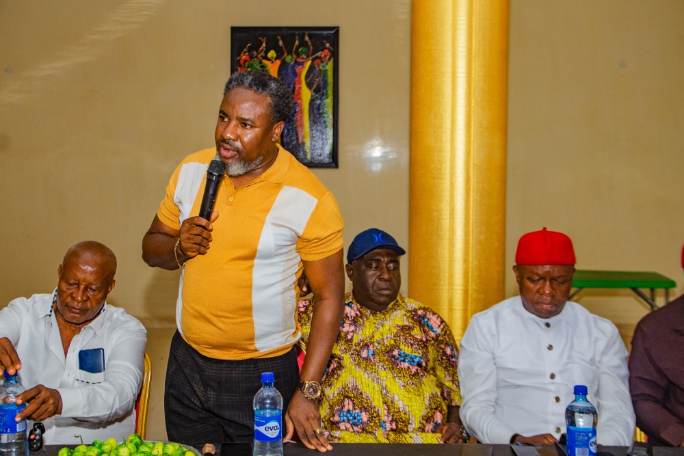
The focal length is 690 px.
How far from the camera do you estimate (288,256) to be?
2266mm

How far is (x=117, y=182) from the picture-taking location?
5.91 meters

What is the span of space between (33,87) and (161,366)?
266 centimetres

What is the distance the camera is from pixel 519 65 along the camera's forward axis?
19.0 feet

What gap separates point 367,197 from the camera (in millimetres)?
5848

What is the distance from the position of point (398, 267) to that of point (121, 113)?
3.56m

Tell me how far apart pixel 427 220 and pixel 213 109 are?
2259mm

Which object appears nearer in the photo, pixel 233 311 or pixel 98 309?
pixel 233 311

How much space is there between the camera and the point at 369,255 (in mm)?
3248

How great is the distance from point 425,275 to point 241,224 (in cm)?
271

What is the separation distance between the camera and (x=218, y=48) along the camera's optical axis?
19.1 feet

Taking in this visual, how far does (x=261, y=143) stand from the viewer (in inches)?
86.5

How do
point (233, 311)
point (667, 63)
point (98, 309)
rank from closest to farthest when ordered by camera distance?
point (233, 311)
point (98, 309)
point (667, 63)

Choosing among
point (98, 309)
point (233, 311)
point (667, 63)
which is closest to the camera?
point (233, 311)

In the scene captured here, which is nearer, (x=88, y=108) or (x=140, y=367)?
(x=140, y=367)

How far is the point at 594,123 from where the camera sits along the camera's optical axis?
5.77 metres

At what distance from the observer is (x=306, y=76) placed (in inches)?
225

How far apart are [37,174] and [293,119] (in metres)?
2.26

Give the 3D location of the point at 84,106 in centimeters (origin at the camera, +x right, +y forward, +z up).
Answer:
(-220, 588, 103)

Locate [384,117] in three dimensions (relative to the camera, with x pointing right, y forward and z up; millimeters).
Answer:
(353, 5789, 925)

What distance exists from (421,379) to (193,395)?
111 cm

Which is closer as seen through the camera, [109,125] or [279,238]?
[279,238]

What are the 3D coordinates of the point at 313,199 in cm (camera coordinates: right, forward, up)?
(-9, 225, 9)
